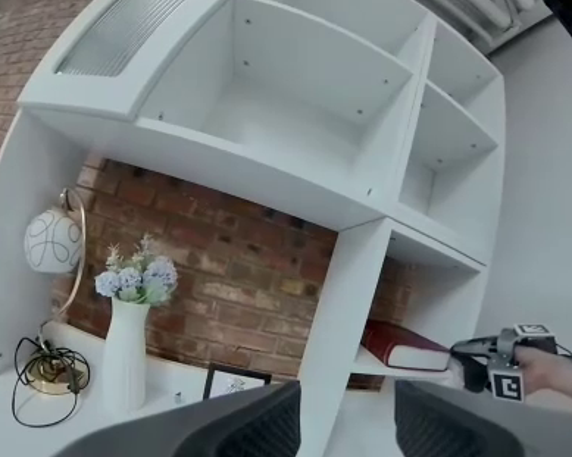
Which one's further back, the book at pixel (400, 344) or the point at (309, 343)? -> The point at (309, 343).
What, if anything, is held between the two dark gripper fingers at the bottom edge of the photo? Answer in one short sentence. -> Nothing is held between them.
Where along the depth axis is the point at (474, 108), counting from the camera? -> 0.533 m.
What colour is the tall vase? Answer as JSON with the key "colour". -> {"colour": "white"}
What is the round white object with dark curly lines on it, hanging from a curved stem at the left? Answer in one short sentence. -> It is a lamp shade.
